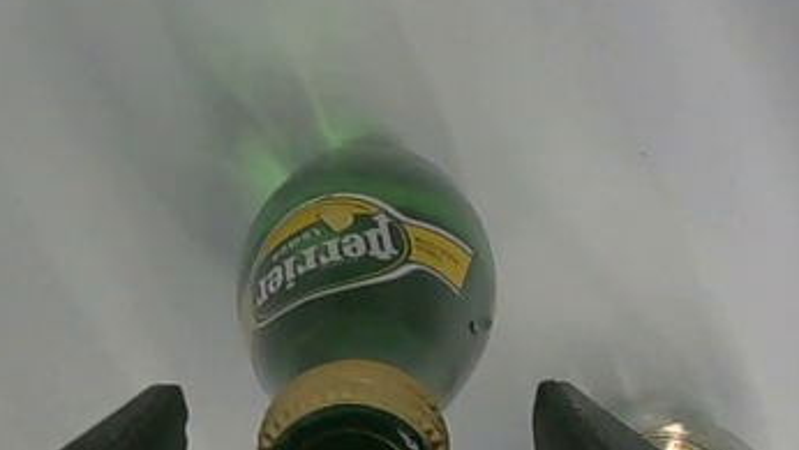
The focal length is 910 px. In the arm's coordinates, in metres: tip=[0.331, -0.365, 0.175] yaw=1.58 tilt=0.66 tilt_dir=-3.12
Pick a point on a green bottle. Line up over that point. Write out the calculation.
Green bottle: at (368, 261)
Going straight down, the gripper lands at: (356, 397)
Gap right in the image ≈ 0.002 m
Gap up in the image ≈ 0.017 m
Image right, in the arm's axes = (cos(yaw), sin(yaw)) = (cos(1.58), sin(1.58)) = (-0.009, 1.000)
Image up, in the arm's axes = (-sin(yaw), cos(yaw)) = (-1.000, -0.009)
Move = gap right × image right + gap up × image up = 0.002 × (-0.009, 1.000) + 0.017 × (-1.000, -0.009) = (-0.017, 0.002) m
Target = tip + move = (0.331, -0.365) + (-0.017, 0.002) = (0.314, -0.363) m
Distance to move = √((-0.017)² + 0.002²) = 0.017 m
Lined up before moving (within 0.02 m)? 0.017 < 0.02, so yes
